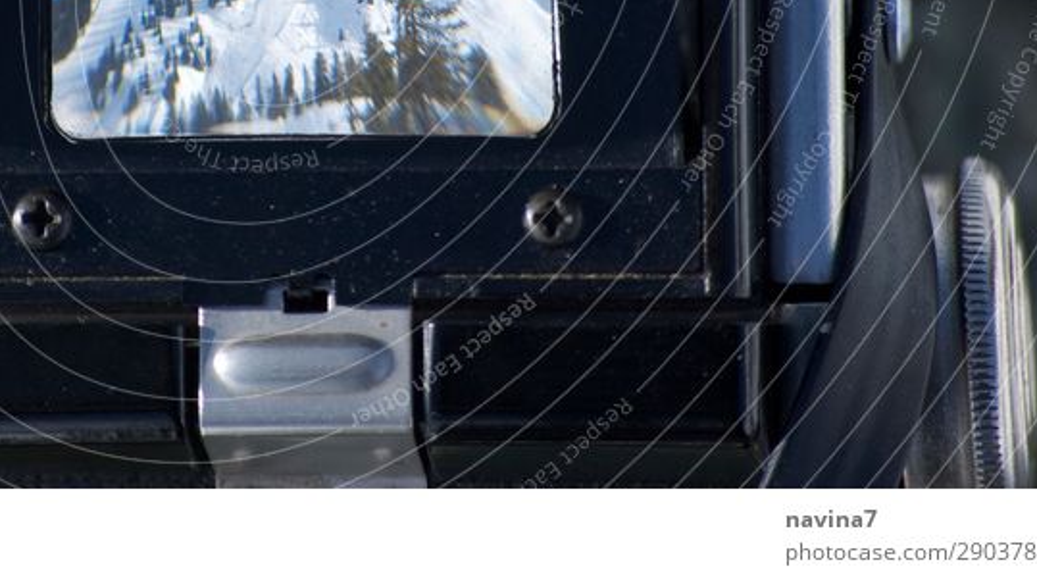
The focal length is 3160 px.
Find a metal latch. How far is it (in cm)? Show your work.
Position in the image: (308, 397)
Opposite edges: (199, 381), (412, 412)
Span in the image = √((412 - 199)² + (412 - 381)²) = 215 px
Actual span ≈ 2.2 cm
Distance from the camera = focal length × actual span / span in the image = 3160 × 2.2 / 215 = 32.3 cm
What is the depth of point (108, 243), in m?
0.324
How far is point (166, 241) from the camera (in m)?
0.324
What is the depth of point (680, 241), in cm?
32.2
